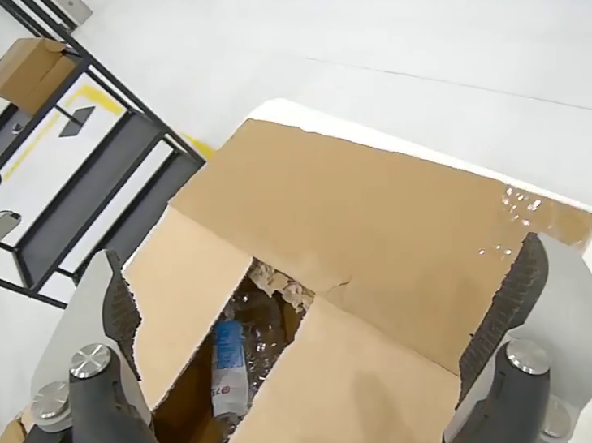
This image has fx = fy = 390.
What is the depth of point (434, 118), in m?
1.275
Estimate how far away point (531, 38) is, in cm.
123.2
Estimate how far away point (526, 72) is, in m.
1.181
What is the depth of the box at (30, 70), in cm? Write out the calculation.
Real size ~ 21.4 cm
Edges: (6, 100), (56, 41)
Size in the image = sqrt((56 - 6)**2 + (100 - 41)**2) = 77 px
Distance = focal length * real size / size in the image = 390 * 21.4 / 77 = 108.4 cm
